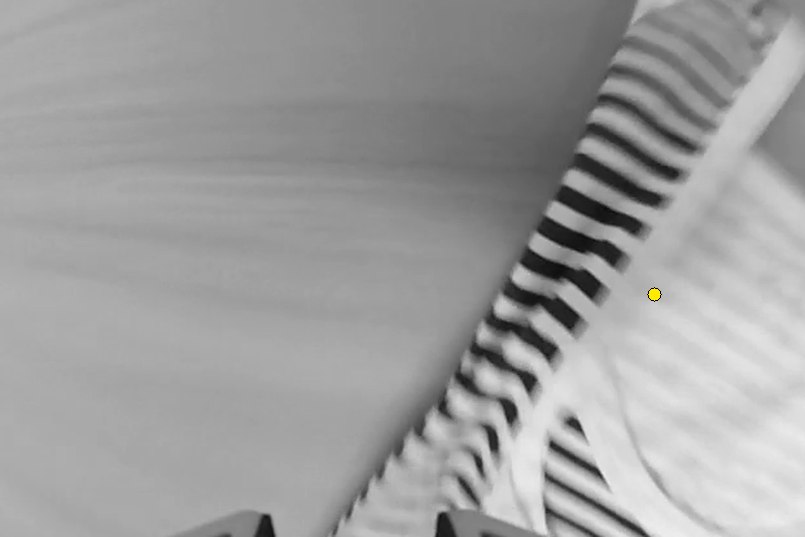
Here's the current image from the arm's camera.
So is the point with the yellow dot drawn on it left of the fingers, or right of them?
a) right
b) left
a

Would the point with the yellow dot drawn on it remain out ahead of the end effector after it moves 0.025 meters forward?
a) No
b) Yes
b

